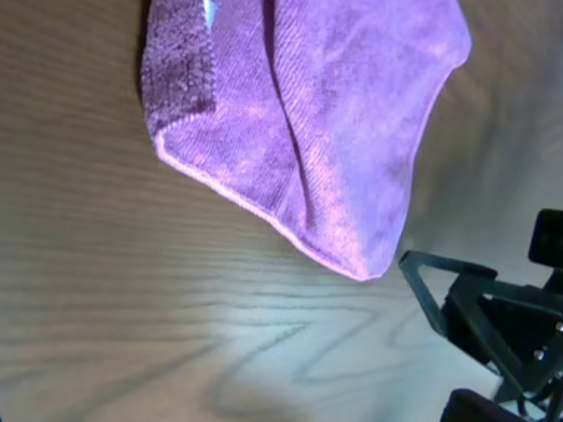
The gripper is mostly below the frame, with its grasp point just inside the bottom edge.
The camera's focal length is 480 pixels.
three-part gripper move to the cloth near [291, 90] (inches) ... right: 1.4, then up: 1.5, then forward: 5.9
